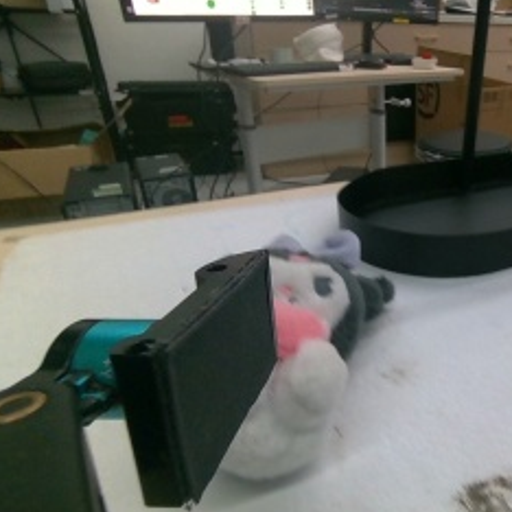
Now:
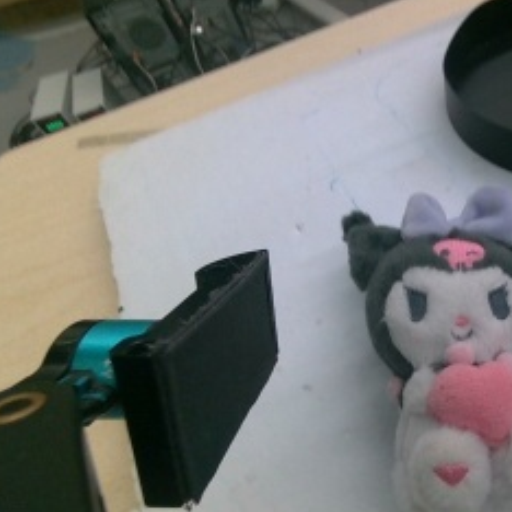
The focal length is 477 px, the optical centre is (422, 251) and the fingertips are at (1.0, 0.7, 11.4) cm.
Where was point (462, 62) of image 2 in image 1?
[362, 204]
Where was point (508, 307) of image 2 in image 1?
[330, 289]
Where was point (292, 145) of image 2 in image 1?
[201, 243]
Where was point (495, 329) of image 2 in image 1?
[313, 300]
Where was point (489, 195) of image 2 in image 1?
[339, 236]
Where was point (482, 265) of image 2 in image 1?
[316, 262]
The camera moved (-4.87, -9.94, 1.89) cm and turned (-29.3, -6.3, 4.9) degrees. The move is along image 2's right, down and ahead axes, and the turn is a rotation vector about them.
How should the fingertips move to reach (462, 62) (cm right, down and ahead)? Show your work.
Match in image 1: (362, 204)
Lens distortion: small
Corrected for the turn = (362, 204) rotated by (29.3, 6.3, -4.9) degrees = (392, -75)
Parallax in y = -75 - 62 = -137 px
Pixels from centre = -75 - 251 = -326 px
Depth = (focal length * move down - pixels from centre * move ahead) / parallax = (477 * (-9.94) - (-326) * 1.89) / (-137) = (-4741.38 - (-616.14)) / (-137) = -4125.24 / (-137) = 30.1 cm
Right of the camera = (x - centre x) * depth / focal length = (462 - 422) * 30.1 / 477 = 2.5 cm
Down from the camera = (y - centre y) * depth / focal length = (62 - 251) * 30.1 / 477 = -11.9 cm
From the fingertips = (right, down, depth) - fingertips = (2.5, -11.9, 30.1) - (1.0, 0.7, 11.4) = (1.5, -12.6, 18.7) cm
Would the fingertips close on that exact spot? no
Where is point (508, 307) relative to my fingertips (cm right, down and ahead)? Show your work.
Match in image 1: (330, 289)
Lens distortion: small
Corrected for the turn = (330, 289) rotated by (29.3, 6.3, -4.9) degrees = (371, 39)
Parallax in y = 39 - 307 = -268 px
Pixels from centre = 39 - 251 = -212 px
Depth = (focal length * move down - pixels from centre * move ahead) / parallax = (477 * (-9.94) - (-212) * 1.89) / (-268) = (-4741.38 - (-400.68)) / (-268) = -4340.7 / (-268) = 16.2 cm
Right of the camera = (x - centre x) * depth / focal length = (508 - 422) * 16.2 / 477 = 2.9 cm
Down from the camera = (y - centre y) * depth / focal length = (307 - 251) * 16.2 / 477 = 1.9 cm
From the fingertips = (right, down, depth) - fingertips = (2.9, 1.9, 16.2) - (1.0, 0.7, 11.4) = (1.9, 1.2, 4.8) cm
Would the fingertips close on that exact spot? no
